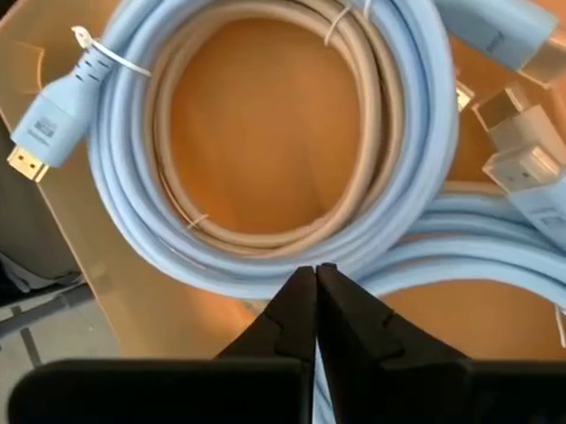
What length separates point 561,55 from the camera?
10.5 centimetres

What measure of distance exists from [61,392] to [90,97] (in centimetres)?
12.9

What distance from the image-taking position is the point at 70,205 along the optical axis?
0.155 metres

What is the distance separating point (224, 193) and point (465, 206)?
0.348 ft

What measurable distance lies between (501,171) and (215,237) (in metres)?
0.101

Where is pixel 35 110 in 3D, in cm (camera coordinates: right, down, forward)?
(-9.1, -3.8, 13.7)

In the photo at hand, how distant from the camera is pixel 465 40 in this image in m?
0.118

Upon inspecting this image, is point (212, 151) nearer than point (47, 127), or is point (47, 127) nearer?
point (47, 127)

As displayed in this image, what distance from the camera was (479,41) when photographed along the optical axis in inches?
4.53

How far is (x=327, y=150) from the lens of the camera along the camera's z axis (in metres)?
0.163

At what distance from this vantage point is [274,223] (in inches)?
7.07

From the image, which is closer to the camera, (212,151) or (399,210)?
(399,210)

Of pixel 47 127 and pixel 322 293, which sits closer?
pixel 322 293

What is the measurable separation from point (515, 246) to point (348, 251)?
0.165 ft

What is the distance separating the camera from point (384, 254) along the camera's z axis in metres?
0.130

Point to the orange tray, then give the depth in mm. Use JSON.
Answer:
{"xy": [92, 250], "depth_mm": 160}

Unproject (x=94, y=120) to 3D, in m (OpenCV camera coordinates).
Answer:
(-0.072, -0.035, 0.144)

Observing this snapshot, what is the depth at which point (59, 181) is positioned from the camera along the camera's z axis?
15.3cm
